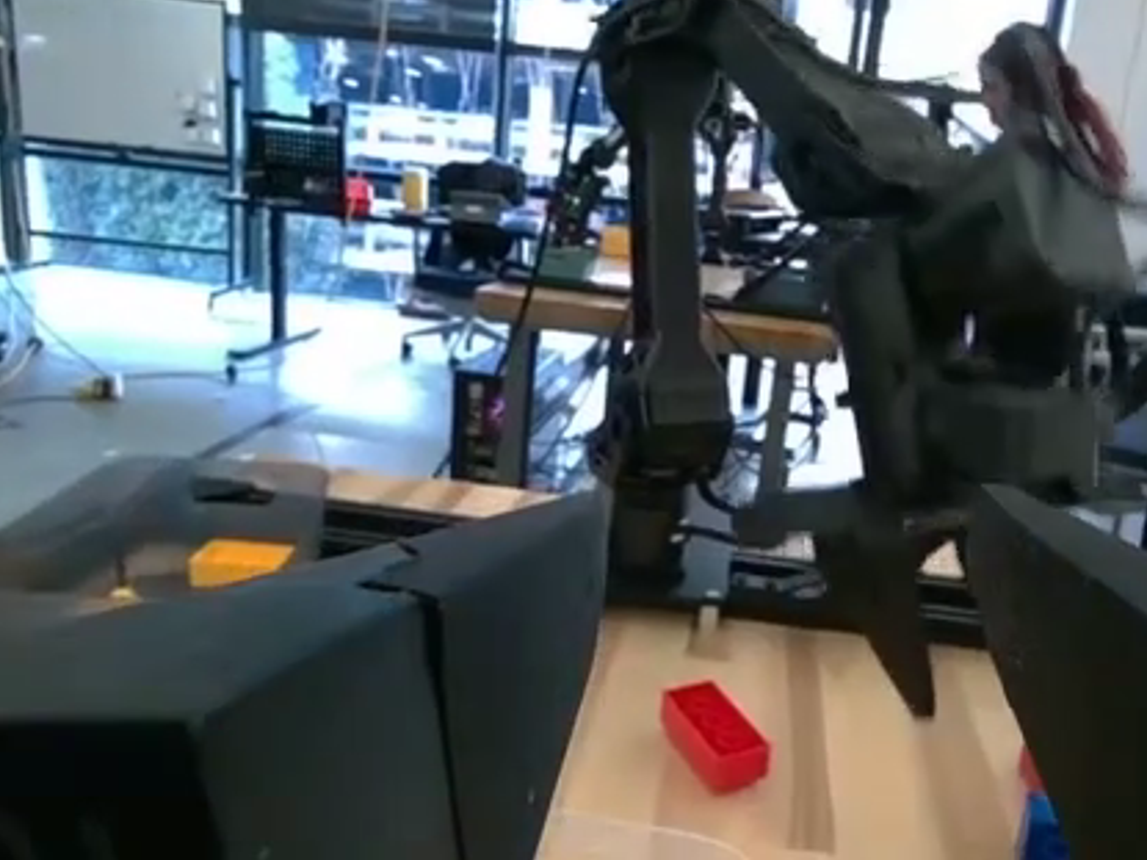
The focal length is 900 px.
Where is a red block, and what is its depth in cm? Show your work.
Location: (708, 728)
Edges: (671, 690), (754, 782)
Size in the image = sqrt((754 - 671)^2 + (782 - 690)^2) = 124 px
Physical size: about 6.9 cm
Distance = focal length * physical size / size in the image = 900 * 6.9 / 124 = 50.1 cm
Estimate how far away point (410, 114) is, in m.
4.341
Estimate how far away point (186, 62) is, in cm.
446.6
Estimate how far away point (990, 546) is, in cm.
9.9
